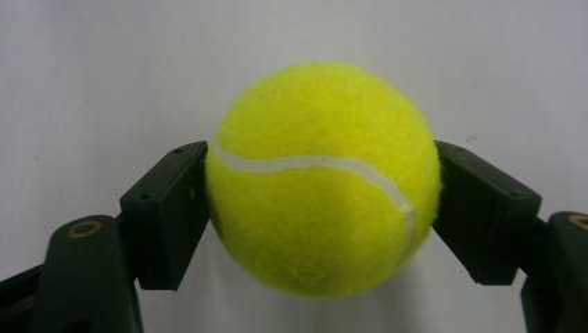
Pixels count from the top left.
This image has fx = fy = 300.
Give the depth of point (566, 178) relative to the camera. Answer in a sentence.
That's 5.1 in.
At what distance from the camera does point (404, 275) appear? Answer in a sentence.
The depth is 4.7 in.
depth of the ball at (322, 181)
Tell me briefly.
Close to 2.5 in.
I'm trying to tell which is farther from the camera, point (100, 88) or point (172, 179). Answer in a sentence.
That would be point (100, 88).
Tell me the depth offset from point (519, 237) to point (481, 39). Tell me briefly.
by 2.8 in
